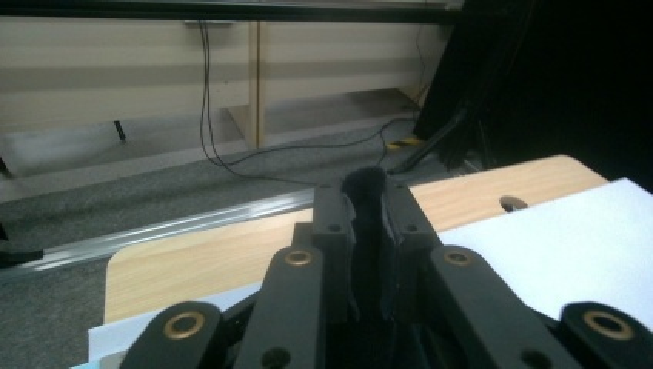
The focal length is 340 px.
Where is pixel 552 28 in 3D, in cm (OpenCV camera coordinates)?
(82.6, -57.4, 121.7)

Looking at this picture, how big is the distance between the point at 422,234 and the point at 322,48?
1491 millimetres

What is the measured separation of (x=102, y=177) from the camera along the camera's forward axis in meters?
1.321

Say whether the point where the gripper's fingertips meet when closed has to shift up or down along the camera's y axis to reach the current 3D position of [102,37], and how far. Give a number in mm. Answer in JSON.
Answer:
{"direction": "up", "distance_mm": 465}

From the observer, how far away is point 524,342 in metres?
0.050

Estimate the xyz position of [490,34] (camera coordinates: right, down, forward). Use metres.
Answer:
(0.634, -0.584, 1.290)

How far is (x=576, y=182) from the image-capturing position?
59.2 cm

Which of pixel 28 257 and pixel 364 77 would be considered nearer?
pixel 28 257

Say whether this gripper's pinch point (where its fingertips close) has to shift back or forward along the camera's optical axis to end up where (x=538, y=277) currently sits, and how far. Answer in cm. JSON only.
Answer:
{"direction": "forward", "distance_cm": 27.7}

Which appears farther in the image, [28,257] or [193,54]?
[193,54]

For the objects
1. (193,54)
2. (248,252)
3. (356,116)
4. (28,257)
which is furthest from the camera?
(356,116)

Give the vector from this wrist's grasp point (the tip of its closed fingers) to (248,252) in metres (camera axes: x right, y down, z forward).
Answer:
(-0.100, 0.071, 0.270)

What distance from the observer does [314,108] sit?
6.516 ft

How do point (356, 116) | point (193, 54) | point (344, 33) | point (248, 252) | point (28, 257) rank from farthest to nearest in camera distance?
point (356, 116), point (344, 33), point (193, 54), point (28, 257), point (248, 252)

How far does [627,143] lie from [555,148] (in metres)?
0.235

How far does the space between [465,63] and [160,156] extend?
1370 mm

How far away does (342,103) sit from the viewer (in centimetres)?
208.1

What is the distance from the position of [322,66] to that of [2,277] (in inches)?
52.37

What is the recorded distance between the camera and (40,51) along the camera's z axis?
3.222 feet

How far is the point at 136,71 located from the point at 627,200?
135.2 centimetres

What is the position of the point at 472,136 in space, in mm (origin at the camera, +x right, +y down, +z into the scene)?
(678, -227, 1562)

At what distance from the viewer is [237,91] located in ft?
4.513

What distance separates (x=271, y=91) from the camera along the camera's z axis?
4.766 feet

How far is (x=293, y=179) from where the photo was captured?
58.58 inches

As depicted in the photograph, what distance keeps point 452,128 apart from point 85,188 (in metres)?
1.553

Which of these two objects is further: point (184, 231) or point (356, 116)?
point (356, 116)

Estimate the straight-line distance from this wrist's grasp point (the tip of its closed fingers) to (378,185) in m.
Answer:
0.011
